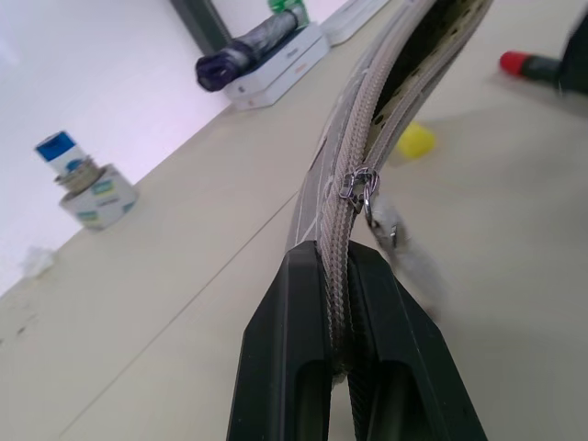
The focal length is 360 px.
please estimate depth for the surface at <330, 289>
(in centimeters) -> 7.4 centimeters
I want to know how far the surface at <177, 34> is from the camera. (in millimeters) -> 711 millimeters
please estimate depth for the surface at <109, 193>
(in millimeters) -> 528 millimeters
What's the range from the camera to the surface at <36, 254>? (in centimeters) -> 52.0 centimeters
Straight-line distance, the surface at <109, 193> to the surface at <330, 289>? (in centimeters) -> 53.5 centimeters
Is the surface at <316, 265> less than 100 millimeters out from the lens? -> Yes
